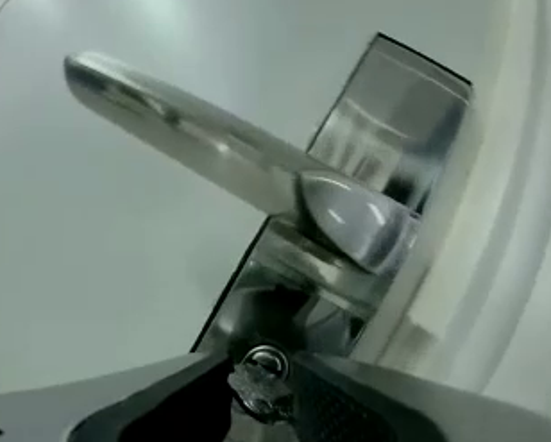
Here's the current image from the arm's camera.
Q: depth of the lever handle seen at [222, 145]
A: Roughly 7.4 cm.
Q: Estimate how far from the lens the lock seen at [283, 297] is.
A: 12.5 cm from the camera.
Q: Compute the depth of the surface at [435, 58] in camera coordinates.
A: The camera is 14.7 cm from the surface at [435, 58].
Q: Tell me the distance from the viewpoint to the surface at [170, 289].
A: 13.8 cm, roughly.
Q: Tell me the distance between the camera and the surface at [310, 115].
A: Roughly 14.7 cm.
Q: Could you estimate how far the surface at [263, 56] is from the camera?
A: Roughly 15.4 cm from the viewpoint.
